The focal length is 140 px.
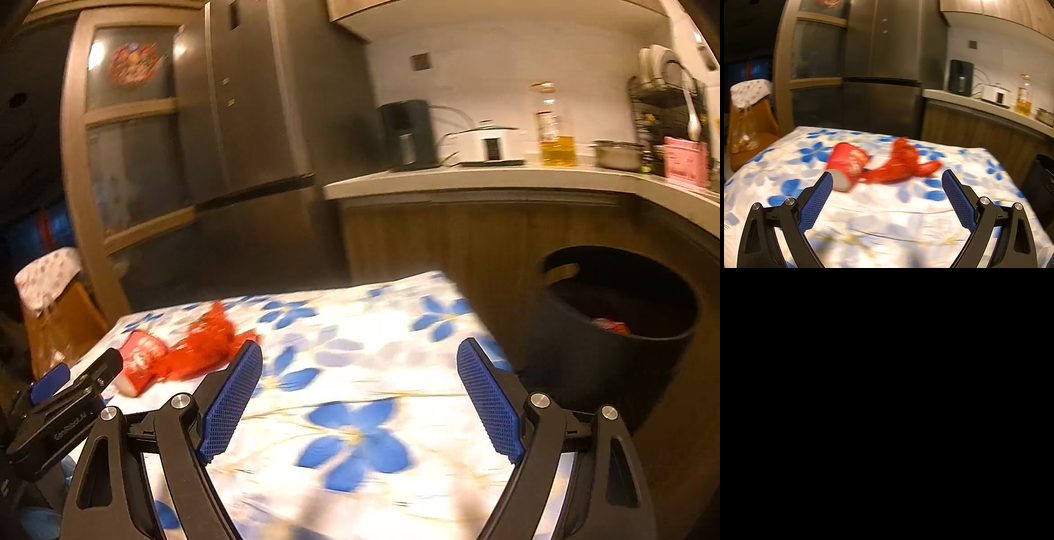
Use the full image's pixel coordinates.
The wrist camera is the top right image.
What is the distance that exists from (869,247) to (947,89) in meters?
1.431

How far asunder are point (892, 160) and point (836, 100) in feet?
3.783

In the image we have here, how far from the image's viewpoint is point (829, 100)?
1.169 meters

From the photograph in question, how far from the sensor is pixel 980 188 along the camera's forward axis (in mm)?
246

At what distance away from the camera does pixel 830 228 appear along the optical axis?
0.145 metres

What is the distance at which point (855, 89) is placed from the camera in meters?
1.071

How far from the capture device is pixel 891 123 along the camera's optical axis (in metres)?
0.956

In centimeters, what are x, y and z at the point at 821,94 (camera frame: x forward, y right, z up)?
(108.6, -59.0, 34.6)

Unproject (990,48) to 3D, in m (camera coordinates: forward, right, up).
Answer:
(0.881, 0.986, 0.830)

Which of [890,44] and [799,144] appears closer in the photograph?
[799,144]

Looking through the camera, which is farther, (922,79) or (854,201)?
(922,79)

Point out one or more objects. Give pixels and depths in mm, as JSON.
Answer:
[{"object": "floral tabletop", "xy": [889, 217], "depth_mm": 180}]

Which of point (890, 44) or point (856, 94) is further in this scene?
point (856, 94)

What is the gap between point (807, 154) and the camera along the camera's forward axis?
11.93 inches

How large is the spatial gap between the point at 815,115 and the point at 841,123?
0.291m

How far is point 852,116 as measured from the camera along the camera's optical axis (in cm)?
117.8

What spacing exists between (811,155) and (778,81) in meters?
0.842

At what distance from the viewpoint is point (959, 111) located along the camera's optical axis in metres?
0.784
